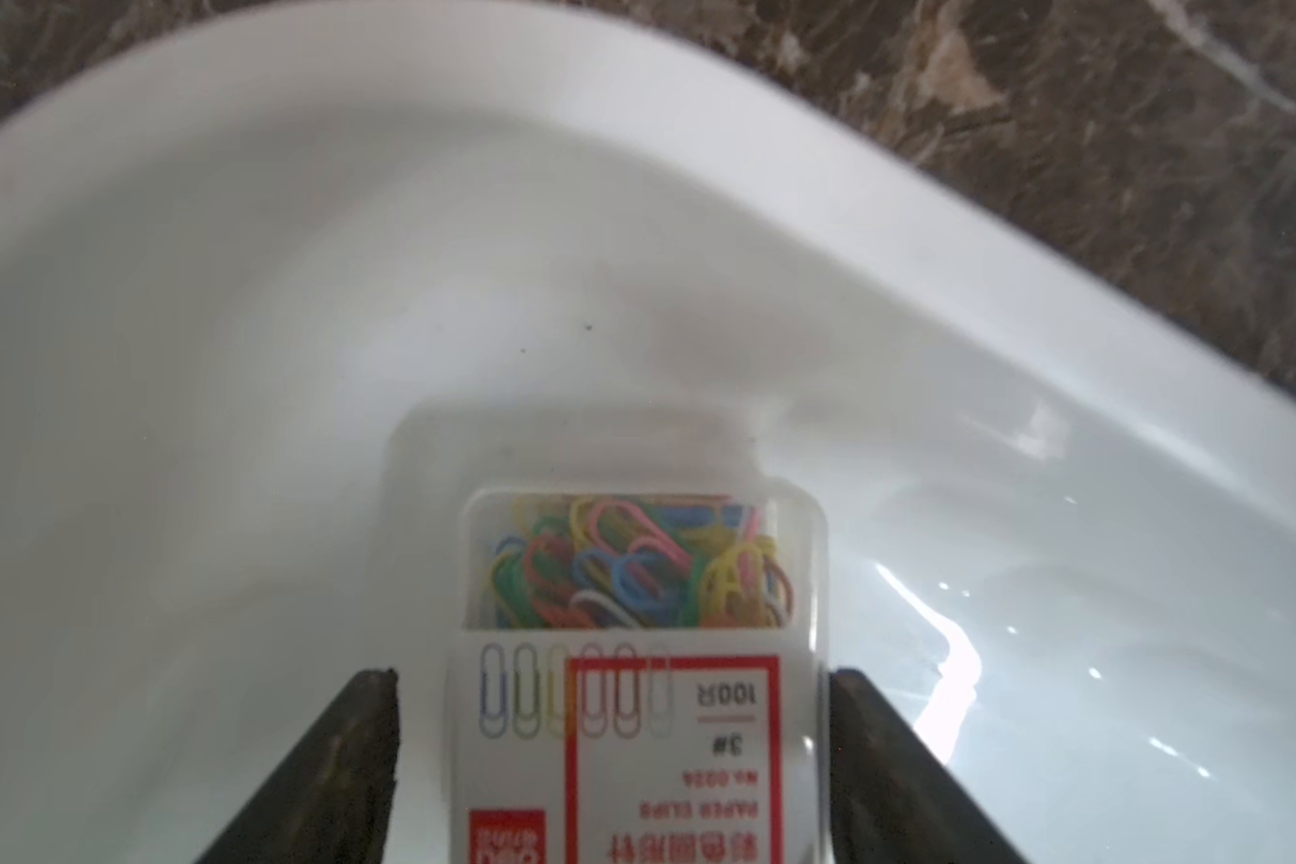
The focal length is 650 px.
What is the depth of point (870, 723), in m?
0.08
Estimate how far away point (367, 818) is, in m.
0.08
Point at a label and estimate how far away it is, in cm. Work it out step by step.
Location: (673, 733)
Endpoints: (564, 773), (780, 771)
Size in the image = √((780 - 564)² + (773 - 771)²) = 216 px
True size ≈ 2.7 cm
Distance from the camera = focal length · true size / size in the image = 650 · 2.7 / 216 = 8.1 cm
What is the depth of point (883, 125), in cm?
11.7
